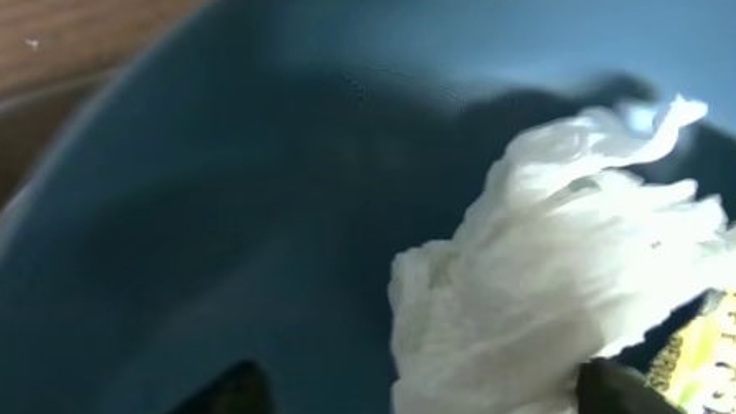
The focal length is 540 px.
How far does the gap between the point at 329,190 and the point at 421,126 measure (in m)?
0.024

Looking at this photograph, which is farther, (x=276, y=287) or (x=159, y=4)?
(x=159, y=4)

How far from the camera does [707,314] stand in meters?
0.092

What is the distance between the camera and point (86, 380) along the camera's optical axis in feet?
0.313

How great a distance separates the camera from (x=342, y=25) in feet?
0.322

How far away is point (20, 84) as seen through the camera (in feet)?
0.455

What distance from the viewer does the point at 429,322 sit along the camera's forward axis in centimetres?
9.6

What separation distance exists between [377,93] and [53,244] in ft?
0.203

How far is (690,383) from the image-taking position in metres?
0.092

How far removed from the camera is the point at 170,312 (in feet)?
0.343

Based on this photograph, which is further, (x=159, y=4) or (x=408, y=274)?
(x=159, y=4)

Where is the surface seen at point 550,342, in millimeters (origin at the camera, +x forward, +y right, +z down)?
(88, 31, 23)

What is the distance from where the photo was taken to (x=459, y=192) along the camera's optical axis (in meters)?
0.122

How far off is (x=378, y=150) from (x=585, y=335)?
5.5 cm

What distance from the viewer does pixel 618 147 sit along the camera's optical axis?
0.097 meters

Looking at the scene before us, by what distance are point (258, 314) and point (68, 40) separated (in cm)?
8.7

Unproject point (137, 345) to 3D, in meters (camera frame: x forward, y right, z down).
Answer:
(0.101, -0.041, 0.025)

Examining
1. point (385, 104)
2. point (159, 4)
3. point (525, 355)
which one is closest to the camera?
point (525, 355)

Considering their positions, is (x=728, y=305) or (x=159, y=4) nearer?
(x=728, y=305)

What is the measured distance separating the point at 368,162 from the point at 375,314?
0.034 meters

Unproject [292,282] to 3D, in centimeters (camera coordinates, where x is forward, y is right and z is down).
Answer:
(11.7, -1.6, 1.6)

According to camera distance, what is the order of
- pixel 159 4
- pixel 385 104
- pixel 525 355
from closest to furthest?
1. pixel 525 355
2. pixel 385 104
3. pixel 159 4

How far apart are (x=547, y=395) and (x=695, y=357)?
30mm
